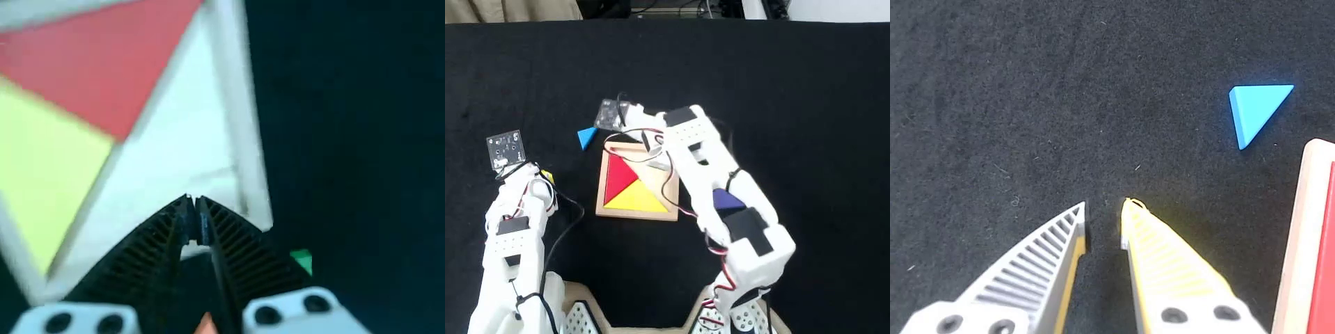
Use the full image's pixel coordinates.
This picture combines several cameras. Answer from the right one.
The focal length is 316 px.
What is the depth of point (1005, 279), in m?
0.088
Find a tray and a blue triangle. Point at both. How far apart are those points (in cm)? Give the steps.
Tray: at (1307, 230), depth: about 14.7 cm
Blue triangle: at (1255, 112), depth: about 16.3 cm
Difference in the image plane: about 6.0 cm
Depth difference = 16.3 - 14.7 = 1.6 cm
Total distance = sqrt(difference in the image plane^2 + depth difference^2) = sqrt(6.0^2 + 1.6^2) = 6.2 cm
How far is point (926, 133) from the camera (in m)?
0.165
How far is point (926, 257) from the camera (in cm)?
14.7
